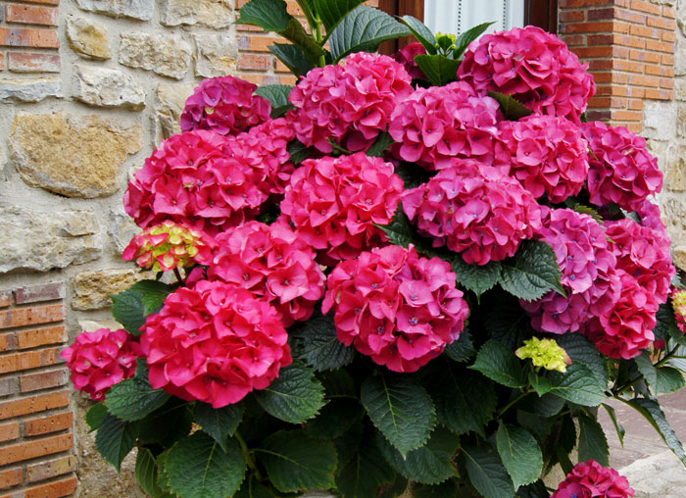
Distance from camera to the magenta flower cluster at x=396, y=306: does it exceed 90cm? Answer yes or no.
Yes.
What's the depth of the red brick at x=32, y=63 in this frame?
Approximately 241cm.
Determine whether the limestone block at x=75, y=150 or the green leaf at x=399, y=410 is closer to the camera.
The green leaf.
Camera distance of the pink hydrangea flower cluster at x=215, y=343?
Approximately 139cm.
Distance of the spot at pixel x=469, y=248 from the lens?
Approximately 153cm.
Determine the distance from the red brick at x=32, y=63 to the spot at pixel x=396, y=401.
Approximately 126cm.
